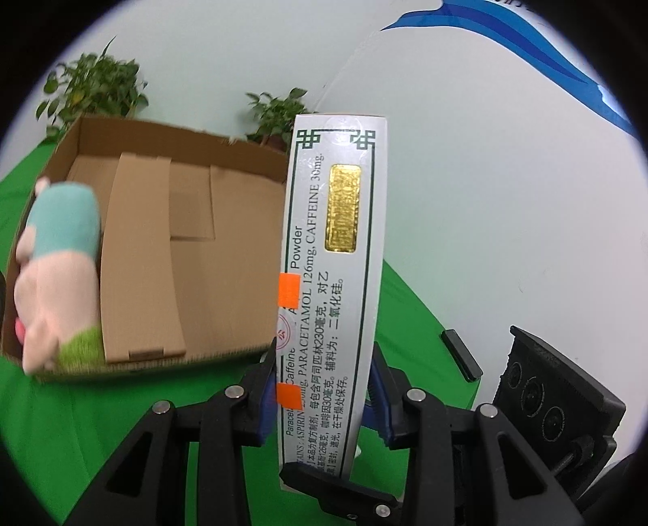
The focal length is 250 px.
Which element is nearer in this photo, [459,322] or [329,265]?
[329,265]

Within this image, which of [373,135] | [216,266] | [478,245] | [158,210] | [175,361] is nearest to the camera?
[373,135]

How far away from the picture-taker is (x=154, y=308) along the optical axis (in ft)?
0.595

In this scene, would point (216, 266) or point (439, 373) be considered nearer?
point (216, 266)

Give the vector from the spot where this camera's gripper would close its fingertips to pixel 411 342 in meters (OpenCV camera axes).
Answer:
(0.188, 0.106, 0.380)

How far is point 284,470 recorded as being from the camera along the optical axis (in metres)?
0.090

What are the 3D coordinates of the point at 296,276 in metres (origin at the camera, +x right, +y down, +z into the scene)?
(-0.010, -0.001, 0.086)

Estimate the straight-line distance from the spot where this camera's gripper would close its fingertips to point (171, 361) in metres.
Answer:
0.143

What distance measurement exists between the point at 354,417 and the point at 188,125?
4.078 feet

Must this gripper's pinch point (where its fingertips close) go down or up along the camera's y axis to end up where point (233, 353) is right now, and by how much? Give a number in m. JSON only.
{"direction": "down", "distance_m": 0.039}

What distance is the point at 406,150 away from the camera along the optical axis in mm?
733

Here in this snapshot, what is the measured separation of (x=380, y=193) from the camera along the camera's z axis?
0.256ft

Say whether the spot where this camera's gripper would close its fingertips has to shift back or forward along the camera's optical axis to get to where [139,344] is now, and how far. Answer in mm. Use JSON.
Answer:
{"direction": "forward", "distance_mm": 26}

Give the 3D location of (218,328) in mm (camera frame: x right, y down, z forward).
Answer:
(-128, 61, 276)

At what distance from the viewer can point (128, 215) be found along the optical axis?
19.4cm

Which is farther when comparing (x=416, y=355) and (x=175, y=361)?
(x=416, y=355)

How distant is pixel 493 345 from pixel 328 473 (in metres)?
0.662

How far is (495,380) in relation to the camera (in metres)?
0.542

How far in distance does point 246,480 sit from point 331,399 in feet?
0.621

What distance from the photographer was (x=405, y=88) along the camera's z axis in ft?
2.288

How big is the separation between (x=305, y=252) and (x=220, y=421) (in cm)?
6.2

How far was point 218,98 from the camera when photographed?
0.815 m

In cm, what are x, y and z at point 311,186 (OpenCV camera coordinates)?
(-0.5, -3.2, 8.2)

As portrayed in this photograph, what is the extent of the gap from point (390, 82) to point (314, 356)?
107.4 cm

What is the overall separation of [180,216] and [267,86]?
981 millimetres

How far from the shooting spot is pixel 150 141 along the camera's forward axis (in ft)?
0.894

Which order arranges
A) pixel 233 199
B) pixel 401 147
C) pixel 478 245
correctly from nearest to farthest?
pixel 233 199 → pixel 478 245 → pixel 401 147
